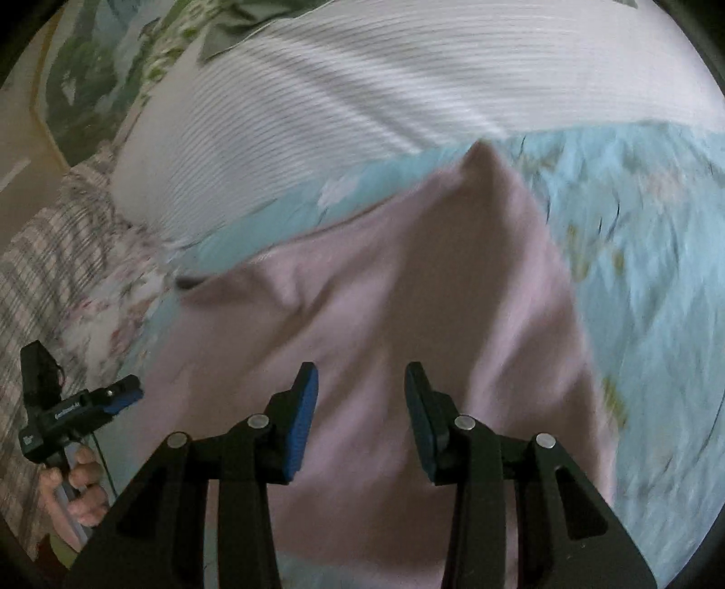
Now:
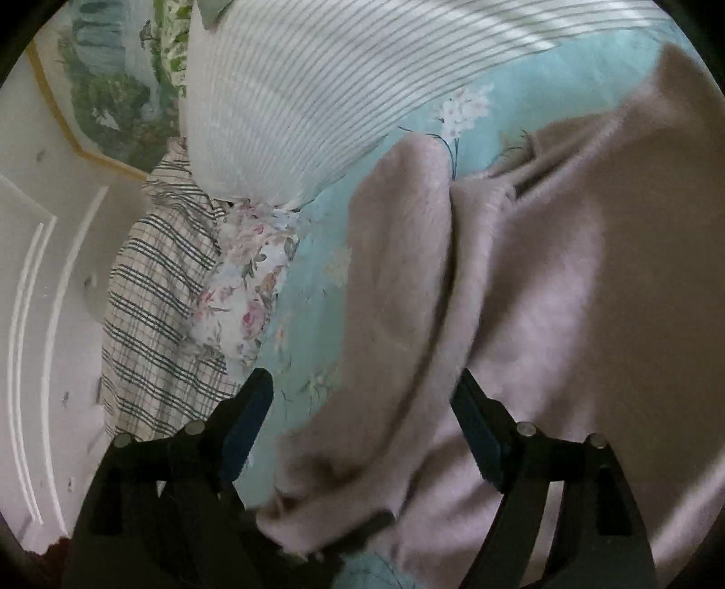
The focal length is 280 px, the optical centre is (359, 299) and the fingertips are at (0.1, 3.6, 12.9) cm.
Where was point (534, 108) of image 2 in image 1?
[384, 192]
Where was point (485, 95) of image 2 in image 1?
[356, 181]
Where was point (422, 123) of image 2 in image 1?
[306, 194]
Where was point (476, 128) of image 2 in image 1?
[341, 203]
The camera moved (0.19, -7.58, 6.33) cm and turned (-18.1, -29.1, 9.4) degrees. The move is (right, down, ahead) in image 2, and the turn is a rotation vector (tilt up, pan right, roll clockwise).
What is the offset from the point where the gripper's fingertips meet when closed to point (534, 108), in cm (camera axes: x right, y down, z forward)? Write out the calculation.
Match in image 1: (384, 192)
Lens distortion: too large to triangulate
Depth ≈ 14.6 cm
Right of the camera ≈ 13.6 cm
Down from the camera ≈ -14.9 cm
Offset = (right, down, depth) - fingertips = (13.6, -14.9, 14.6) - (0.1, 3.6, 12.9) = (13.5, -18.5, 1.7) cm
Between the fingers? no
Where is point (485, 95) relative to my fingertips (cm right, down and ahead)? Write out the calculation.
Match in image 1: (356, 181)
Lens distortion: too large to triangulate
Depth ≈ 18.3 cm
Right of the camera ≈ 11.5 cm
Down from the camera ≈ -18.4 cm
Offset = (right, down, depth) - fingertips = (11.5, -18.4, 18.3) - (0.1, 3.6, 12.9) = (11.4, -22.0, 5.4) cm
Between the fingers? no
